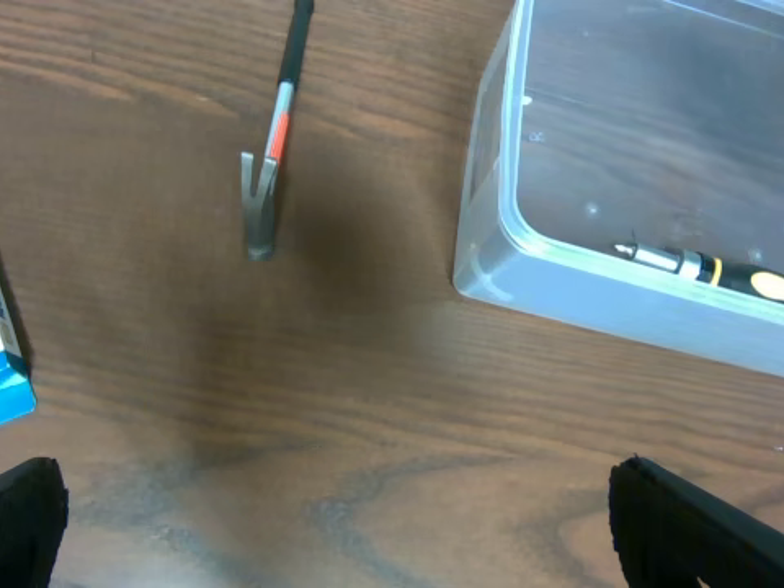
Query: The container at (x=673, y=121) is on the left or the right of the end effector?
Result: Right.
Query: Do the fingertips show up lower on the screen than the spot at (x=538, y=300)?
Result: Yes.
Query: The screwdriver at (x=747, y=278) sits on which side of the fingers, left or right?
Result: Right.
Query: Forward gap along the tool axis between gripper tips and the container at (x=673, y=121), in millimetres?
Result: About 318mm.
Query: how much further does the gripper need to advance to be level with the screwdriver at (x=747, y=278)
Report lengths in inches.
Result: About 8.4in.
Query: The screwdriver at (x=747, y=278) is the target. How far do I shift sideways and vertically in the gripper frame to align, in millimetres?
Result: 232mm right, then 56mm down.
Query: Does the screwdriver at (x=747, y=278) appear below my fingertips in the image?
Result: No.
